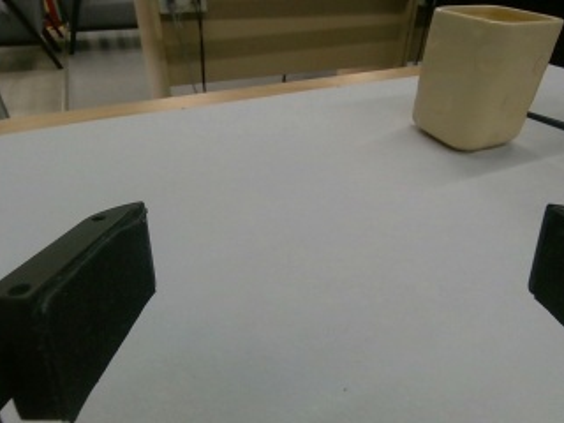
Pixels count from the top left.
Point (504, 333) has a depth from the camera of 18.8 centimeters.
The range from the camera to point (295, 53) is 167.8 centimeters.
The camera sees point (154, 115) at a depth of 40.4 centimeters.
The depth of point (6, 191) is 28.6 centimeters.
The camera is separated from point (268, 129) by 38.2 centimeters.
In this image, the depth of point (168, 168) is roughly 31.6 centimeters.
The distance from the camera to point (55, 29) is 346.8 centimeters.
